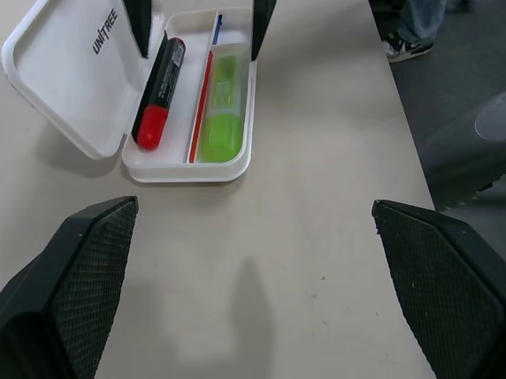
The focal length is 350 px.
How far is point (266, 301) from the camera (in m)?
0.17
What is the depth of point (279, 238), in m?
0.19
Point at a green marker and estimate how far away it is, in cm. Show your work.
Location: (222, 131)
Edges: (207, 107), (240, 111)
Apparent size = √((240 - 207)² + (111 - 107)²) = 33 px
Physical size ≈ 2.2 cm
Depth = focal length × physical size / apparent size = 350 × 2.2 / 33 = 23.3 cm
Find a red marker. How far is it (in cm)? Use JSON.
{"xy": [156, 114], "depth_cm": 23.0}
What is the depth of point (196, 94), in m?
0.27
